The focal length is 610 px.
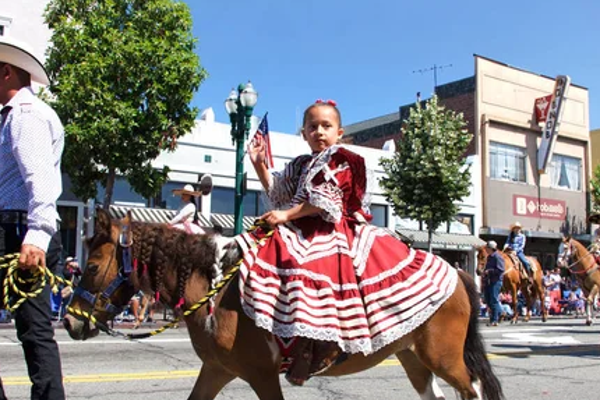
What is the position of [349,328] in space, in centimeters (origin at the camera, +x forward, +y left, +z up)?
(330, -27, -70)

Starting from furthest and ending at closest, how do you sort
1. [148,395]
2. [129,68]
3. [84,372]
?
[129,68] → [84,372] → [148,395]

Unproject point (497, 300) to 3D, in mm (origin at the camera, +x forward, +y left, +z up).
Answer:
(16460, -5386, -2743)

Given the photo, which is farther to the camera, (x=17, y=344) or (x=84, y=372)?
(x=17, y=344)

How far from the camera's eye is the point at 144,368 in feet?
23.8

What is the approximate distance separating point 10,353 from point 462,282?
6691 millimetres

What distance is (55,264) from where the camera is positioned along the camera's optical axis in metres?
3.95

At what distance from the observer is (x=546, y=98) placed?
3337 centimetres

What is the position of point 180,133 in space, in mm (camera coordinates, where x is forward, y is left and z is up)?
(18042, 3495, 1951)

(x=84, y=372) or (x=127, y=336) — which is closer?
(x=127, y=336)

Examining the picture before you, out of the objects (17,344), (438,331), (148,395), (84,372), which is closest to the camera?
(438,331)

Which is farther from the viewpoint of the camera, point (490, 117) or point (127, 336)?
point (490, 117)

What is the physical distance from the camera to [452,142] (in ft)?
78.1

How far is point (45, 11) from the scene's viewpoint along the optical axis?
18.1 metres

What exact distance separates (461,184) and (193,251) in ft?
69.7

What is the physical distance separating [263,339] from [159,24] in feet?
51.3

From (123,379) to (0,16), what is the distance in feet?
58.1

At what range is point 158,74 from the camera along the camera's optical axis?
1708 cm

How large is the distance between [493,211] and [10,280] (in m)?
29.7

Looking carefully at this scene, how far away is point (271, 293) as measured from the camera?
10.5 ft

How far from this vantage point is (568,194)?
34546 millimetres

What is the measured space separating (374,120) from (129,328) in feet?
91.5

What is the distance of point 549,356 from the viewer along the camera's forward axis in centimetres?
894
